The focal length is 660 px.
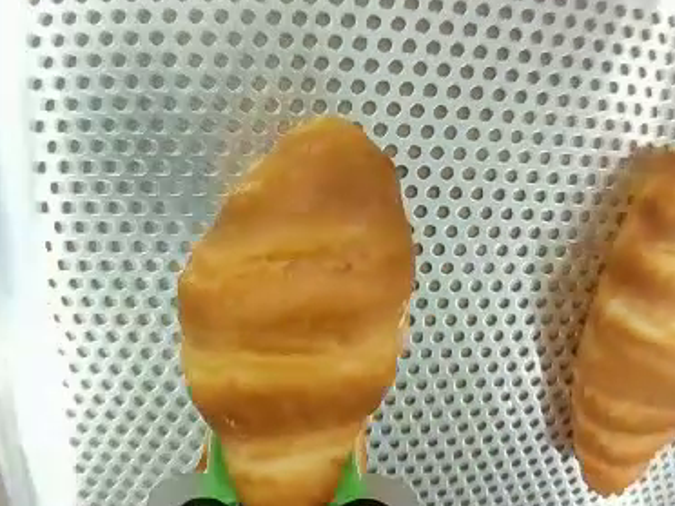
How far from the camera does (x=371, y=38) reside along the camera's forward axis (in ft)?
0.66

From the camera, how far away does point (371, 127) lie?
0.701 ft

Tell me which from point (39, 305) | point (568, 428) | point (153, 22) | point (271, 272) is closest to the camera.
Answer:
point (271, 272)

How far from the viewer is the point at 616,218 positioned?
23.8 centimetres

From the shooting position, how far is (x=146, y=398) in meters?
0.24

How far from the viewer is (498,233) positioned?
0.23 metres

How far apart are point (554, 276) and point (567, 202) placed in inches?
1.16

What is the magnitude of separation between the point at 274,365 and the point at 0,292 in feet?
0.50

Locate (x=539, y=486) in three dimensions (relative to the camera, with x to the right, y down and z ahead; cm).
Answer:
(9.5, 10.7, 28.1)

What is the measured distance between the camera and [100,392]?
0.24 meters

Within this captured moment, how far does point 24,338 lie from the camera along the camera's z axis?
224mm

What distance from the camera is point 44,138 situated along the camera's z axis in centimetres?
20.0

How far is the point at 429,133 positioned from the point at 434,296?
2.36 inches

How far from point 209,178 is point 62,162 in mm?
50

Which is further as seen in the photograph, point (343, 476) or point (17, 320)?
point (17, 320)

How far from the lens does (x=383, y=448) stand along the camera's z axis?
10.27 inches

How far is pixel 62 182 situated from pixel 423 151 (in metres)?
0.12

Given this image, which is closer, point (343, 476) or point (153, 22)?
point (343, 476)

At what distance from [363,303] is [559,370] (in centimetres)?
17.5

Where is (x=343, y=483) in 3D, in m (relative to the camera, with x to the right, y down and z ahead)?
(0.002, 0.041, 0.112)

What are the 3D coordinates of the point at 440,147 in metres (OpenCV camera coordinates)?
(0.035, -0.035, 0.219)

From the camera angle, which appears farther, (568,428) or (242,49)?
(568,428)

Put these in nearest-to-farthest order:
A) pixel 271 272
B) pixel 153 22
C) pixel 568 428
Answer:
pixel 271 272 → pixel 153 22 → pixel 568 428
